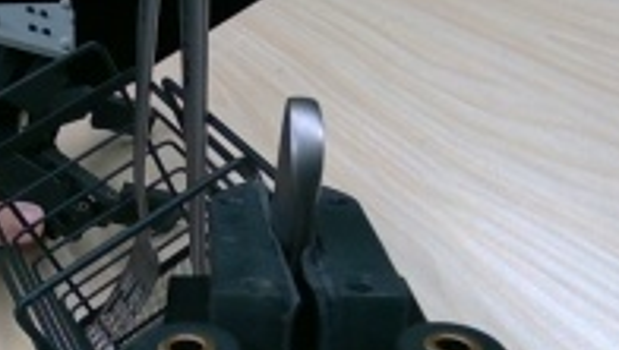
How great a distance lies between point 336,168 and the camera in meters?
0.387

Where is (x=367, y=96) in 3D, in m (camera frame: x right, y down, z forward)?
(0.034, -0.047, 0.423)

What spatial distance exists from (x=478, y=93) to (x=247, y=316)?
13.62 inches

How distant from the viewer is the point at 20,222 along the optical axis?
0.324m

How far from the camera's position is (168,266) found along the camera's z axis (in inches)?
13.85

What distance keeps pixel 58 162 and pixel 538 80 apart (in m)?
0.267

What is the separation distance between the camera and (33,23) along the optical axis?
0.332 metres

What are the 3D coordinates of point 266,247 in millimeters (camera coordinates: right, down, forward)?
(-6, 10, 92)

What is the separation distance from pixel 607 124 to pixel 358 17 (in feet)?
0.608

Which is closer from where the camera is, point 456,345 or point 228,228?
point 456,345

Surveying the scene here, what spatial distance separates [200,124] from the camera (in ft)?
0.657

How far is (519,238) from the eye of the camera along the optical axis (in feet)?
1.082

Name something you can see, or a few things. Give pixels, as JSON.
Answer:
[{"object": "wire caddy", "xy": [77, 231]}]

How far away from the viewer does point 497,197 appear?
34.9 cm

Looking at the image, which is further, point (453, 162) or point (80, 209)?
point (453, 162)

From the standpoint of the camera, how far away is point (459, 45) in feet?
1.433

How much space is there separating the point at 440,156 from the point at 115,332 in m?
0.191
